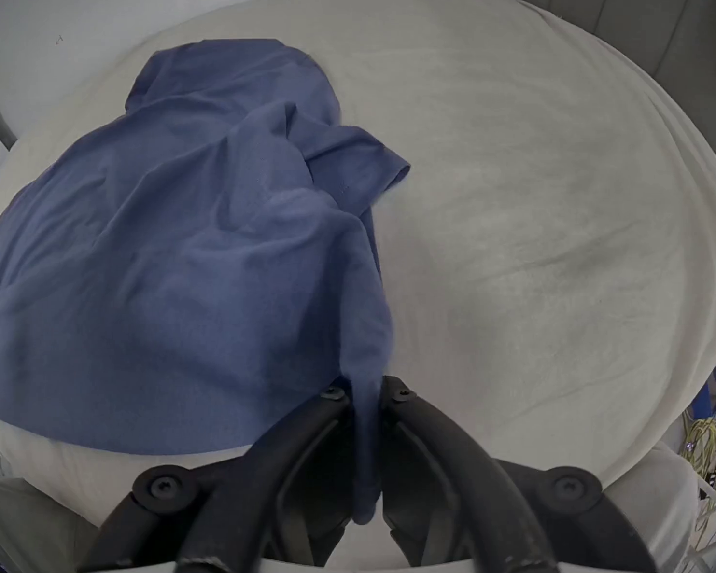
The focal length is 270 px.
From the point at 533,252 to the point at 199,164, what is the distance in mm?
220

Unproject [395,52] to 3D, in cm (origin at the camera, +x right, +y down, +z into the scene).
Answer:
(3.7, -24.2, 21.4)

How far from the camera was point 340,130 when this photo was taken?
0.155 m

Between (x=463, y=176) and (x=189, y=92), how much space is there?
26.4 centimetres

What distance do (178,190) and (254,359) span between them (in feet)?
0.405

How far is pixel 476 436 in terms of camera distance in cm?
11.1

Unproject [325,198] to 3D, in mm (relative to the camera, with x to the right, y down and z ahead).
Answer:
(-18, -48, 142)

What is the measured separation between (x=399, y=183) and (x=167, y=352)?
16.6 centimetres

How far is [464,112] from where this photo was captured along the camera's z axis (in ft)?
0.577

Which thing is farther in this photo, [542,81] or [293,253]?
[542,81]

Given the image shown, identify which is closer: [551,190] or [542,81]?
[551,190]

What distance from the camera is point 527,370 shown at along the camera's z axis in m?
0.117

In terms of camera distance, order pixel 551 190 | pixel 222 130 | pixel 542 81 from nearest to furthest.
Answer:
pixel 551 190 < pixel 222 130 < pixel 542 81

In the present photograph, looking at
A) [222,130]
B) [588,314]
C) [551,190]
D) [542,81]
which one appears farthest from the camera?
[542,81]

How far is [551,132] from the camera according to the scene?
16.6 cm

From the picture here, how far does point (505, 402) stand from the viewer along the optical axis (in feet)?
0.374

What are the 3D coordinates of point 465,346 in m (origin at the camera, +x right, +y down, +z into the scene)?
(0.051, 0.029, 0.124)

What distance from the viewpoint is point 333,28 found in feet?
0.826

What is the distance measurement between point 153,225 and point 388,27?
0.354m

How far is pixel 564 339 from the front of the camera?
11.8 cm

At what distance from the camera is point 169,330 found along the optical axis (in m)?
0.129

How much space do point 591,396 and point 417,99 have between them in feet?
0.791

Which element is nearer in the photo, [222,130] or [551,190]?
[551,190]
